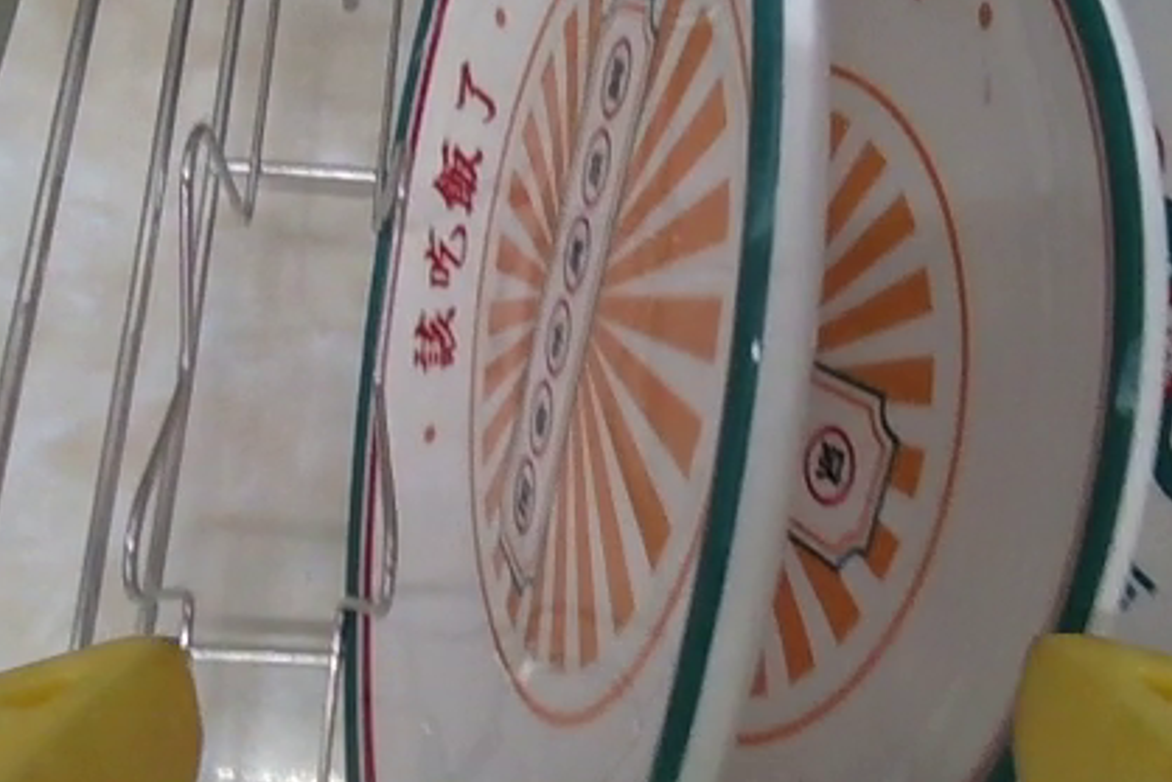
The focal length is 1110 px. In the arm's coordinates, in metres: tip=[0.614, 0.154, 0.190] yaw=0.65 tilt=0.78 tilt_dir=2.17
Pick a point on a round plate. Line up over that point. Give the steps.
Round plate: pixel (971, 475)
Spot straight below the gripper: (607, 691)
Offset right in the picture ≈ 0.045 m
Offset up in the picture ≈ 0.023 m
Picture right, in the arm's axes = (cos(yaw), sin(yaw)) = (cos(0.65), sin(0.65)) = (0.796, 0.605)
Picture up, in the arm's axes = (-sin(yaw), cos(yaw)) = (-0.605, 0.796)
Move = offset right * picture right + offset up * picture up = 0.045 * (0.796, 0.605) + 0.023 * (-0.605, 0.796) = (0.022, 0.046) m
New position = tip + move = (0.614, 0.154) + (0.022, 0.046) = (0.636, 0.200) m
Distance to move = sqrt(0.022^2 + 0.046^2) = 0.051 m
Lined up to begin with (within 0.02 m)? 0.051 >= 0.02, so no
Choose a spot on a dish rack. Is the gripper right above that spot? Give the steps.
Dish rack: pixel (197, 177)
Spot straight below the gripper: (607, 691)
Offset right in the picture ≈ -0.096 m
Offset up in the picture ≈ 0.120 m
Picture right, in the arm's axes = (cos(yaw), sin(yaw)) = (cos(0.65), sin(0.65)) = (0.796, 0.605)
Picture up, in the arm's axes = (-sin(yaw), cos(yaw)) = (-0.605, 0.796)
Move = offset right * picture right + offset up * picture up = -0.096 * (0.796, 0.605) + 0.120 * (-0.605, 0.796) = (-0.149, 0.037) m
New position = tip + move = (0.614, 0.154) + (-0.149, 0.037) = (0.465, 0.191) m
Distance to move = sqrt((-0.149)^2 + 0.037^2) = 0.154 m
Lined up (within 0.02 m)? 0.154 >= 0.02, so no
